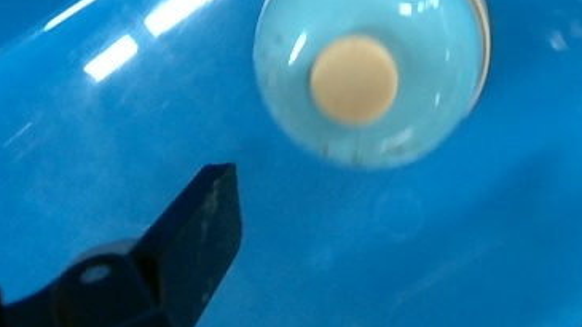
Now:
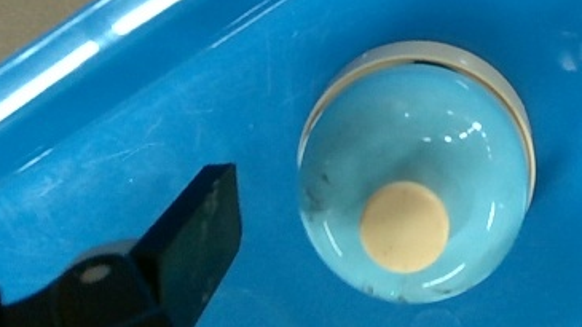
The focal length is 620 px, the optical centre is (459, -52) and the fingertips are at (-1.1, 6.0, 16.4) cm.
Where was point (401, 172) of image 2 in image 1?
[353, 30]
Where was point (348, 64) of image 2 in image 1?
out of view
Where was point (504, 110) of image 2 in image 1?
out of view
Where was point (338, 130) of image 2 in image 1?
out of view
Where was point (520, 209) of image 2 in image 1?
[473, 81]
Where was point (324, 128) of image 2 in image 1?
out of view
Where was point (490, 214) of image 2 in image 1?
[440, 81]
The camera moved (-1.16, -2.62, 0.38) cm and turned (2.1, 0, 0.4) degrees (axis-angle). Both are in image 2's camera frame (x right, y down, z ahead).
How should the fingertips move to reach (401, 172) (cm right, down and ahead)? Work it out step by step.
Same point in image 1: (353, 30)
Lens distortion: small
Corrected for the turn = (353, 30) rotated by (-2.1, 0, -0.4) degrees = (353, 54)
Shift in y = 54 - 172 = -118 px
Pixels from centre = 54 - (-52) = 106 px
Depth = (focal length * move down - pixels from centre * move ahead) / shift = (620 * (-2.62) - 106 * 0.38) / (-118) = (-1624.4 - 40.28) / (-118) = -1664.68 / (-118) = 14.1 cm
Right of the camera = (x - centre x) * depth / focal length = (401 - 459) * 14.1 / 620 = -1.3 cm
Down from the camera = (y - centre y) * depth / focal length = (172 - (-52)) * 14.1 / 620 = 5.1 cm
From the fingertips = (right, down, depth) - fingertips = (-1.3, 5.1, 14.1) - (-1.1, 6.0, 16.4) = (-0.2, -0.9, -2.3) cm
If I closed now, would that point be between the fingertips? maybe
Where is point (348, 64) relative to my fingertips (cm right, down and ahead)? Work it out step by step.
Same point in image 1: out of view, so can't triangulate
Depth by eye ~ 17.1 cm
Right of the camera = (x - centre x) * depth / focal length = (348 - 459) * 17.1 / 620 = -3.1 cm
Down from the camera = (y - centre y) * depth / focal length = (64 - (-52)) * 17.1 / 620 = 3.2 cm
From the fingertips = (right, down, depth) - fingertips = (-3.1, 3.2, 17.1) - (-1.1, 6.0, 16.4) = (-2.0, -2.8, 0.7) cm
If I closed now, would that point be between the fingertips? no
